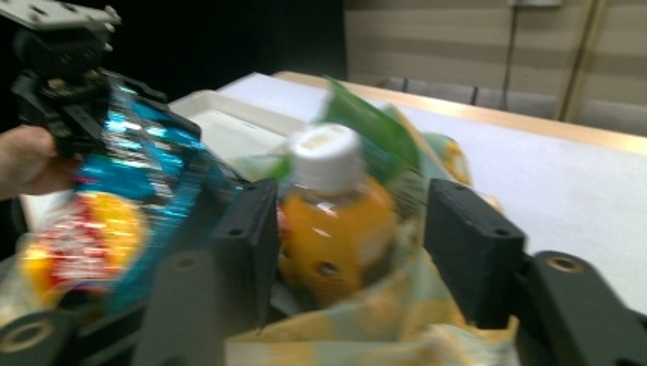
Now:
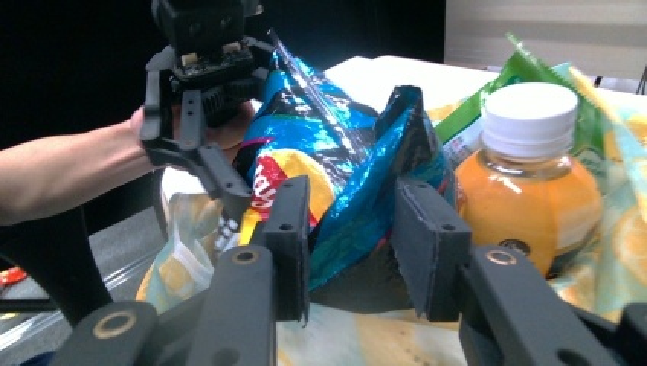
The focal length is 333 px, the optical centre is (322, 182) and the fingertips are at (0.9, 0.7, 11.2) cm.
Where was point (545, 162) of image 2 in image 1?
[344, 194]
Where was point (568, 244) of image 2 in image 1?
[364, 260]
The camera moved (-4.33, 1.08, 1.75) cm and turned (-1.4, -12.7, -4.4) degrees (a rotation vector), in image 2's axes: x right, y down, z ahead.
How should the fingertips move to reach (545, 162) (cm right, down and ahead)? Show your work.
In image 1: (344, 194)
Lens distortion: small
Without the rotation = (344, 194) rotated by (1.4, 12.7, 4.4) degrees = (420, 191)
Disparity in x = 420 - 545 = -125 px
Pixels from centre = 420 - 322 = 98 px
Depth = (focal length · move right - pixels from centre · move ahead) / disparity = (333 · (-4.33) - 98 · 1.75) / (-125) = (-1441.89 - 171.5) / (-125) = -1613.39 / (-125) = 12.9 cm
Right of the camera = (x - centre x) · depth / focal length = (545 - 322) · 12.9 / 333 = 8.6 cm
Down from the camera = (y - centre y) · depth / focal length = (162 - 182) · 12.9 / 333 = -0.8 cm
From the fingertips = (right, down, depth) - fingertips = (8.6, -0.8, 12.9) - (0.9, 0.7, 11.2) = (7.7, -1.5, 1.7) cm
Between the fingers? no
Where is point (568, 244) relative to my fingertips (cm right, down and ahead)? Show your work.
In image 1: (364, 260)
Lens distortion: small
Without the rotation = (364, 260) rotated by (1.4, 12.7, 4.4) degrees = (436, 261)
Disparity in x = 436 - 568 = -132 px
Pixels from centre = 436 - 322 = 114 px
Depth = (focal length · move right - pixels from centre · move ahead) / disparity = (333 · (-4.33) - 114 · 1.75) / (-132) = (-1441.89 - 199.5) / (-132) = -1641.39 / (-132) = 12.4 cm
Right of the camera ≈ 9.3 cm
Down from the camera ≈ 2.4 cm
From the fingertips = (right, down, depth) - fingertips = (9.3, 2.4, 12.4) - (0.9, 0.7, 11.2) = (8.4, 1.7, 1.2) cm
Between the fingers? no
